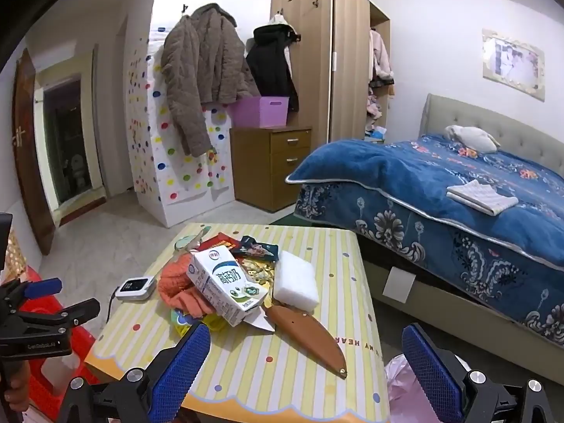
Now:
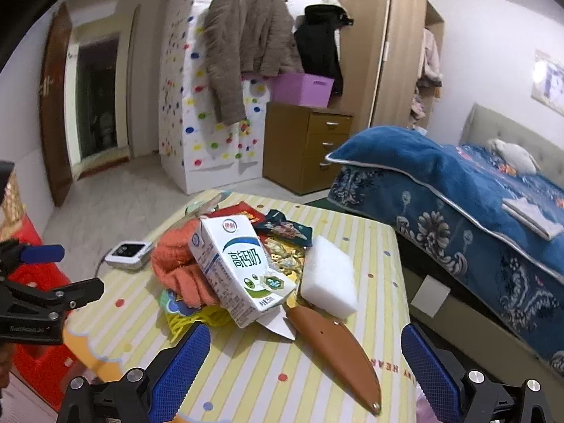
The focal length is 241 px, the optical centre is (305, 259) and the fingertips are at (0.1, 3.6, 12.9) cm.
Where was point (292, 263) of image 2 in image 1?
[265, 275]
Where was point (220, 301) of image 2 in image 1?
[216, 309]
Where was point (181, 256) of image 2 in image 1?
[181, 282]
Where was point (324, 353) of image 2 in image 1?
[298, 337]
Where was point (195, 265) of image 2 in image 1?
[194, 287]
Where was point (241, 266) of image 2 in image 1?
[226, 282]
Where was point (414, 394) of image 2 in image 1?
[379, 363]
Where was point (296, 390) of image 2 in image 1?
[280, 367]
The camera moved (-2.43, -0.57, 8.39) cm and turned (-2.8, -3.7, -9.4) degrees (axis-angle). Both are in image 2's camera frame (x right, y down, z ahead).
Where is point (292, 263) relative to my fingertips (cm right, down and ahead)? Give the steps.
Match in image 1: (265, 275)
Lens distortion: too large to triangulate
Depth ~ 27.7 cm
Right of the camera = (x - centre x) * depth / focal length = (292 - 305) * 27.7 / 241 = -1.5 cm
Down from the camera = (y - centre y) * depth / focal length = (263 - 259) * 27.7 / 241 = 0.5 cm
Offset = (right, down, depth) - fingertips = (-1.5, 0.5, 27.7) - (0.1, 3.6, 12.9) = (-1.6, -3.1, 14.8) cm
Is that point where the fingertips would close? no
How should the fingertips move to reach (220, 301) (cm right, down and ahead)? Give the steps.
Match in image 1: (216, 309)
Lens distortion: too large to triangulate
Depth ~ 20.8 cm
Right of the camera ~ -7.8 cm
Down from the camera ~ 3.9 cm
Offset = (right, down, depth) - fingertips = (-7.8, 3.9, 20.8) - (0.1, 3.6, 12.9) = (-7.9, 0.3, 7.9) cm
Is that point where the fingertips would close? no
